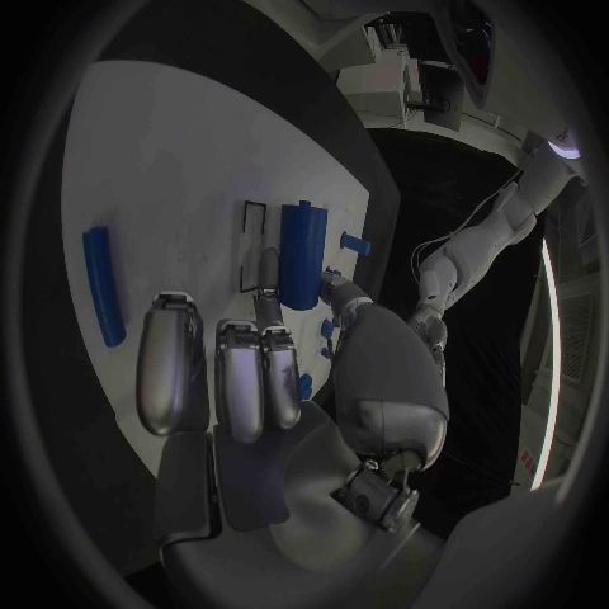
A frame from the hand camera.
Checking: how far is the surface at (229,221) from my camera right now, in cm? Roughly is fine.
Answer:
12 centimetres
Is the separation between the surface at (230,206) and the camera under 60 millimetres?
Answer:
no
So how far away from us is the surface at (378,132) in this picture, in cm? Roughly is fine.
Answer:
104 centimetres
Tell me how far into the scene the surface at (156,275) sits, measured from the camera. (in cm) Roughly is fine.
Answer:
9 centimetres
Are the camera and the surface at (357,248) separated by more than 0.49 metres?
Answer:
no
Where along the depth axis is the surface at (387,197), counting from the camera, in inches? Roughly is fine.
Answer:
16 inches
